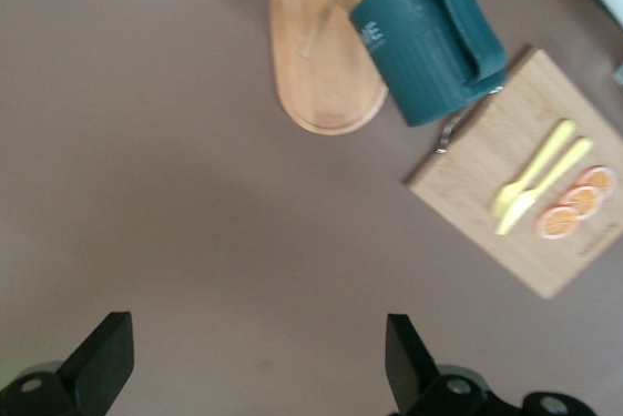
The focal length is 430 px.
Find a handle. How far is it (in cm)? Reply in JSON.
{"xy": [582, 146], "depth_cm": 58.2}
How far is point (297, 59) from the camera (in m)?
0.51
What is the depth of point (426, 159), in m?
0.59
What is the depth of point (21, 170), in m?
0.53
